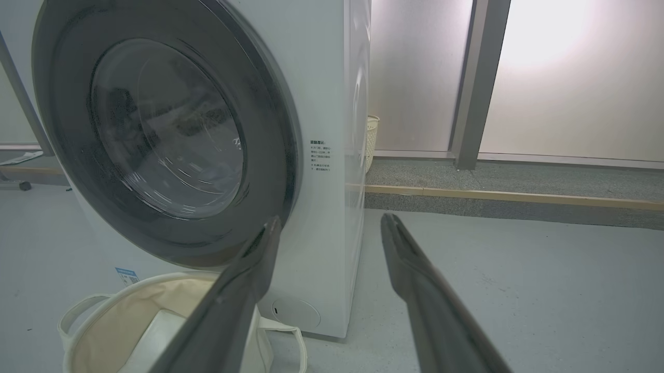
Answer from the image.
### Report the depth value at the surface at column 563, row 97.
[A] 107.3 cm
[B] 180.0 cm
[A] 107.3 cm

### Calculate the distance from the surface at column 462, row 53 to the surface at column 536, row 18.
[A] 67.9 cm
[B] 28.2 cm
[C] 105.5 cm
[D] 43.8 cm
[B] 28.2 cm

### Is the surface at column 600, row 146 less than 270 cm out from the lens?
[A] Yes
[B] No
[A] Yes

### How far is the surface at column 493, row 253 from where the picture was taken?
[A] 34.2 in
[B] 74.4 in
[A] 34.2 in

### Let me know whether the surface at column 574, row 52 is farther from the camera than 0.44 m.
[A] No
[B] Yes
[B] Yes

